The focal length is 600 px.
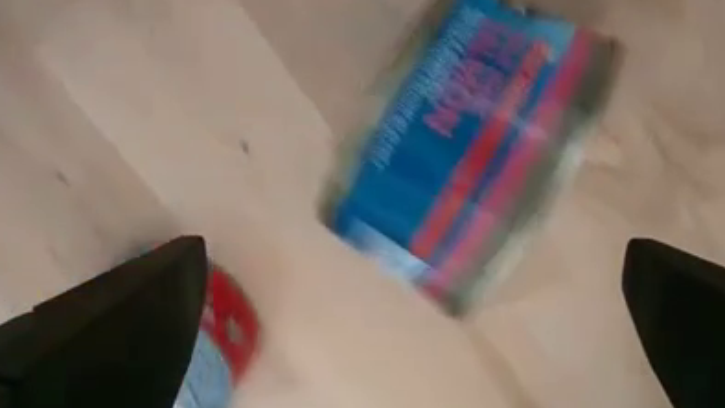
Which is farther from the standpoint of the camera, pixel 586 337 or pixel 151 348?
pixel 586 337

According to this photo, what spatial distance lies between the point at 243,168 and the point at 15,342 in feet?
0.586

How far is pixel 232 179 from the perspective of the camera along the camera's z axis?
0.820ft

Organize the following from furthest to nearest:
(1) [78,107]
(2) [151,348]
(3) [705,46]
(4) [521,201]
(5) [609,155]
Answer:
(1) [78,107]
(5) [609,155]
(3) [705,46]
(4) [521,201]
(2) [151,348]

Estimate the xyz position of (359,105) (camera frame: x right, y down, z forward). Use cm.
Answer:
(-0.1, -3.6, 21.5)

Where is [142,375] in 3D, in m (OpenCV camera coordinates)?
(-0.028, 0.022, 0.078)

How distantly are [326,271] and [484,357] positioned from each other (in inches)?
3.07

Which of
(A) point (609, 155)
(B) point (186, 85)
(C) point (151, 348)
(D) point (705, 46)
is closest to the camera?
(C) point (151, 348)

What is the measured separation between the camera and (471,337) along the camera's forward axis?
0.257 meters

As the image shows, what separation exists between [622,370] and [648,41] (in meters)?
0.136

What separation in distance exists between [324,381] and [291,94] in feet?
0.494

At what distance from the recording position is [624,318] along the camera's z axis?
0.231m

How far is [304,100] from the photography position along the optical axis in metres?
0.221

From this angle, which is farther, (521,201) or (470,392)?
(470,392)

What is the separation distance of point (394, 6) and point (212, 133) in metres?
0.093

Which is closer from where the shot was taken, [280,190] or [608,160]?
[608,160]

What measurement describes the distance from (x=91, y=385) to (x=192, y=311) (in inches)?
1.04

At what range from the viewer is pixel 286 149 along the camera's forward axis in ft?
0.769

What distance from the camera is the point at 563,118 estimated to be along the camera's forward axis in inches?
5.52

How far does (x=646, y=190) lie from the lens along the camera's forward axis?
0.201 meters

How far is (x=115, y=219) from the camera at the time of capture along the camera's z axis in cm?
28.4

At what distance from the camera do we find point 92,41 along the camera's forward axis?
0.771 ft

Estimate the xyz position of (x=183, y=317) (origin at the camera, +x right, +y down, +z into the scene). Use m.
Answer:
(-0.027, 0.017, 0.090)
